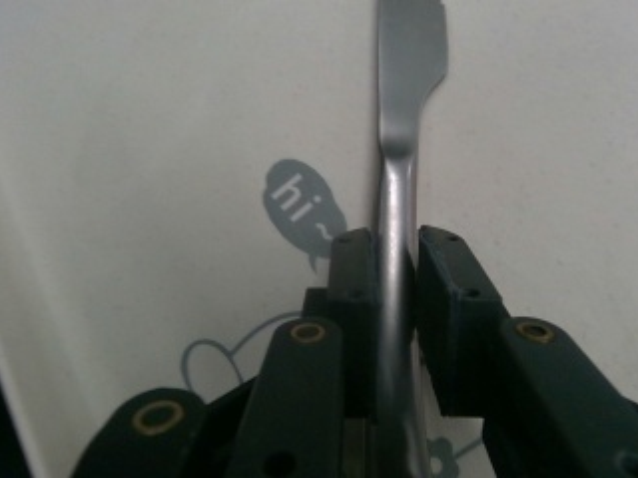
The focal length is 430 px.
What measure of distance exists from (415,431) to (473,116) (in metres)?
0.08

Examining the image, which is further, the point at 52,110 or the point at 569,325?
the point at 52,110

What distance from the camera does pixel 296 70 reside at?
131 mm

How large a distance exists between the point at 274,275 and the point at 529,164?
75 mm

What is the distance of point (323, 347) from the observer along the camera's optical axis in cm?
6.8

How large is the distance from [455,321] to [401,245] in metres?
0.03

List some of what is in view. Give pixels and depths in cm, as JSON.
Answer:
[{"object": "speech bubble", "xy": [302, 214], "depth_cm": 12.0}, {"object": "tray", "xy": [629, 200], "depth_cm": 10.6}]

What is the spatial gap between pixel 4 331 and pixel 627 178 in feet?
0.56

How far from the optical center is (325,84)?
0.13m

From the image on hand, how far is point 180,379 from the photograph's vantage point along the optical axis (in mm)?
115

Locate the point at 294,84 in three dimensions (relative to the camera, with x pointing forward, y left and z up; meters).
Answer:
(0.130, 0.007, 0.046)

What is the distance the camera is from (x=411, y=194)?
4.37 inches

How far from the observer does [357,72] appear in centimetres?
12.8

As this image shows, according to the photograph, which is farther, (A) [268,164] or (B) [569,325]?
(A) [268,164]

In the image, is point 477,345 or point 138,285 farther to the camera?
point 138,285

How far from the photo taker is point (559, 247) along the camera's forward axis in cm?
10.6

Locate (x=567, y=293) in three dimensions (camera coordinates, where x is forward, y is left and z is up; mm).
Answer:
(103, -62, -14)

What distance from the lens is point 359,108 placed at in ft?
0.41
